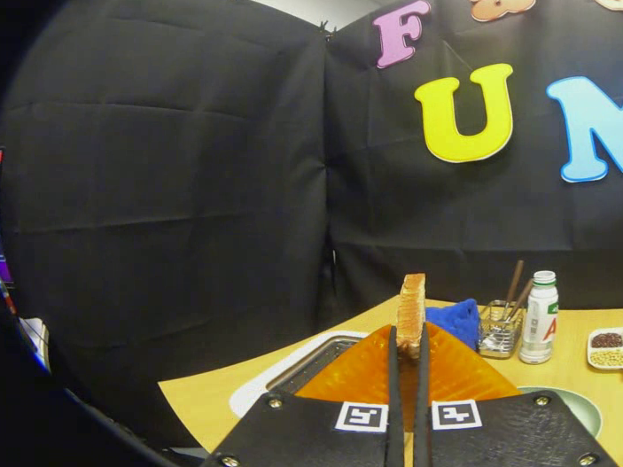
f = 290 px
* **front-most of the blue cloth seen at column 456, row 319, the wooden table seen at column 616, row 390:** wooden table
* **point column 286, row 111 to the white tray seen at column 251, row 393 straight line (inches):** 43.4
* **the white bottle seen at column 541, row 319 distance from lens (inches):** 13.2
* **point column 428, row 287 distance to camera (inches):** 33.0
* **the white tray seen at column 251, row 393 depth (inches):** 9.2
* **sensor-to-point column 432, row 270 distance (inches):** 32.0
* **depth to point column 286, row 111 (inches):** 42.2
